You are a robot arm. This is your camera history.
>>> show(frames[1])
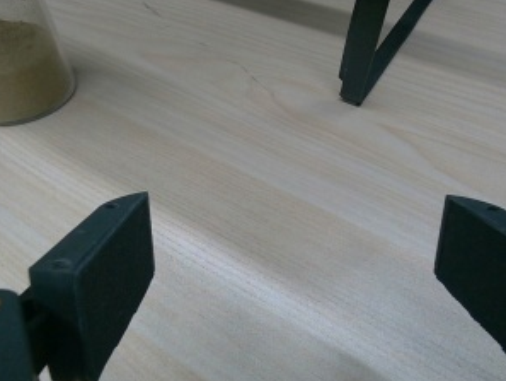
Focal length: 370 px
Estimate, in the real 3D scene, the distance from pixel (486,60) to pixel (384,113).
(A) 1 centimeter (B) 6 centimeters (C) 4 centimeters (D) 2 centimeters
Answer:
B
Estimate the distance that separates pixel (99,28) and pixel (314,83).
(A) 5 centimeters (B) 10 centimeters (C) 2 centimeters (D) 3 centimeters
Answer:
B
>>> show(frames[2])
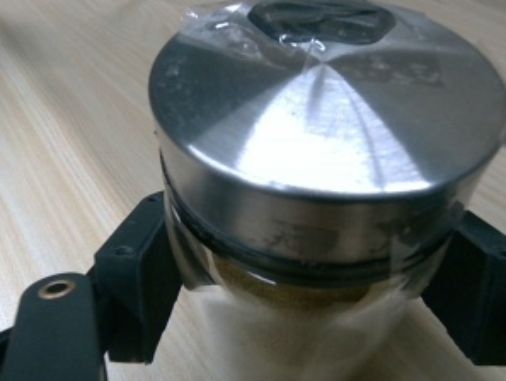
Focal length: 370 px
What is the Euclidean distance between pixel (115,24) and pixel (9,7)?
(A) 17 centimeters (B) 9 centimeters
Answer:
B
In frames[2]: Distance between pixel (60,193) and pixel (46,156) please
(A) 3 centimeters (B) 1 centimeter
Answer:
A
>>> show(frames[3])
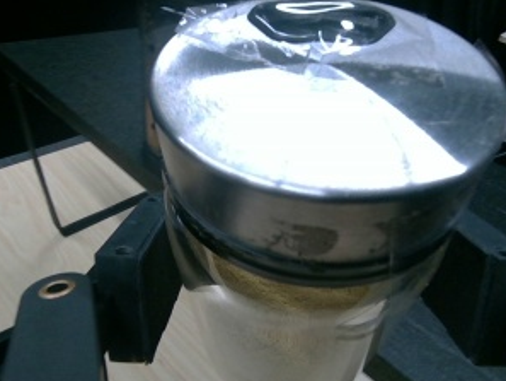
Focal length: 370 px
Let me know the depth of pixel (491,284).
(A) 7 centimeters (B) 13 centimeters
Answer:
A
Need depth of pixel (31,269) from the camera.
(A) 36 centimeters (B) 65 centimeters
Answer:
A
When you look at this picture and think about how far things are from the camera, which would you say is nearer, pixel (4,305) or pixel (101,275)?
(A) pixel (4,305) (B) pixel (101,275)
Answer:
B
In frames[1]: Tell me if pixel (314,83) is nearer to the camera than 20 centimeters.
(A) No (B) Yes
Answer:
B
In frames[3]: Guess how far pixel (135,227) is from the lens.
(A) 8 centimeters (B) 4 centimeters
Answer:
A
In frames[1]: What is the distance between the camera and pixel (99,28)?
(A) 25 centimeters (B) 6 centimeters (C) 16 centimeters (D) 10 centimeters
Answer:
C
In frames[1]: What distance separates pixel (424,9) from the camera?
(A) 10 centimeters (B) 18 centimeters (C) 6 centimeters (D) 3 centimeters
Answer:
B
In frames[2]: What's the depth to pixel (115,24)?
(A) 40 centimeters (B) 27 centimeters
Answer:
B
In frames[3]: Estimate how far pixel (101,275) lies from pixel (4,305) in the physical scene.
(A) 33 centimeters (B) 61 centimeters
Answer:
A
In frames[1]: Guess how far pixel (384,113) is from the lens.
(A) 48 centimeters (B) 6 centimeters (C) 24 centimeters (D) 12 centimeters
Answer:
D
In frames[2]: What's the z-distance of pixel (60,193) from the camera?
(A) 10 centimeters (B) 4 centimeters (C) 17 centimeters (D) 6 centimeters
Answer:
C
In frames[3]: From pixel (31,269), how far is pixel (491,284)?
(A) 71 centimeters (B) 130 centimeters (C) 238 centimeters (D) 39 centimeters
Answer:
D
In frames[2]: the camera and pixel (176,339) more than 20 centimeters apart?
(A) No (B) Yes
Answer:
A
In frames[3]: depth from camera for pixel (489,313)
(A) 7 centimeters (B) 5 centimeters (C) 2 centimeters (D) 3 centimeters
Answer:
A
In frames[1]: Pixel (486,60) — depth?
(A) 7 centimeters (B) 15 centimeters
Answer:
B
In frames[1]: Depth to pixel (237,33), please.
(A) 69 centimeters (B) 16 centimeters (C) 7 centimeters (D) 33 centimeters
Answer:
B
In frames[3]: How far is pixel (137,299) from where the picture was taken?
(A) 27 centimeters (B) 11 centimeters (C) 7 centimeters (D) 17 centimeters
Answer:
C
